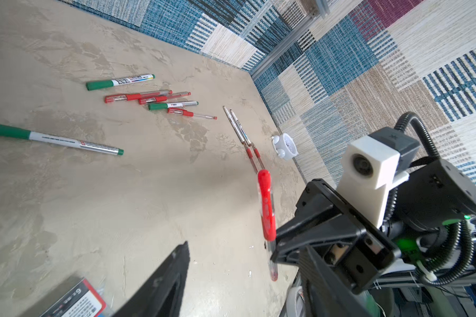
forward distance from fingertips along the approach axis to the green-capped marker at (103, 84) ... 0.27m
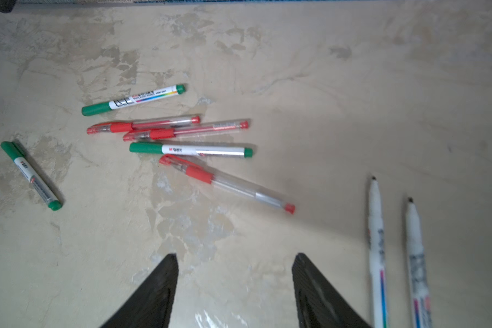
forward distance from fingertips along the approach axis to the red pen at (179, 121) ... 0.15m
